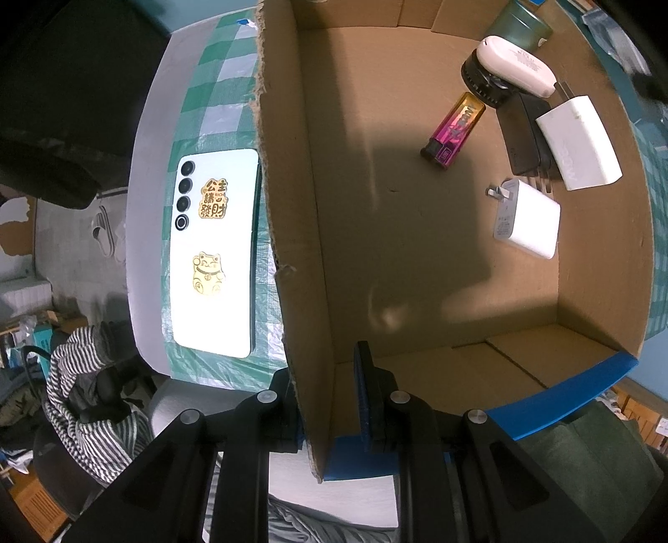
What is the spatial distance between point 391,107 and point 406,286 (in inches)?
5.48

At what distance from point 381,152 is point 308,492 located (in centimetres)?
70.6

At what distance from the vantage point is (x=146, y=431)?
24.65 inches

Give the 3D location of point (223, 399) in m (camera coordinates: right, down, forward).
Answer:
(-0.286, 0.310, 0.584)

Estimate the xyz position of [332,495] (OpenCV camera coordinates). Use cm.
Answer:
(0.2, 53.6, 48.0)

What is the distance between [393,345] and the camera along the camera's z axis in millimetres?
187

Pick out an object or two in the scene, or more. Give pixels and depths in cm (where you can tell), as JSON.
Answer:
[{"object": "pink-and-gold lighter", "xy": [452, 131], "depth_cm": 15.1}, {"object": "worktop", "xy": [146, 188], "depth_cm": 17.8}, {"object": "green-checked cloth", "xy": [225, 84], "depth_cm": 16.3}, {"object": "white phone", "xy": [215, 250], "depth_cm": 18.0}, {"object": "black adapter", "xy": [523, 138], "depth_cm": 13.2}, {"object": "white oval case", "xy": [518, 67]}]

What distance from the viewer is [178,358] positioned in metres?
0.200

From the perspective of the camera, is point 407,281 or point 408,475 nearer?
point 408,475

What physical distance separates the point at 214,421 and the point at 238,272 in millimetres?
128

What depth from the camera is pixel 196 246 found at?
180mm

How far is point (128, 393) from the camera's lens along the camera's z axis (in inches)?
30.61

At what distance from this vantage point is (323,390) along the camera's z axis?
0.372ft

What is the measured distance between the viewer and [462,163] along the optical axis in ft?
0.542

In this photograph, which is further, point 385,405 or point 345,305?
point 345,305

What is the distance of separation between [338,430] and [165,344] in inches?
7.22

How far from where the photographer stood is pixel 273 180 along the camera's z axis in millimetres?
72

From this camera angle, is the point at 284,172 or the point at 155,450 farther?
the point at 284,172
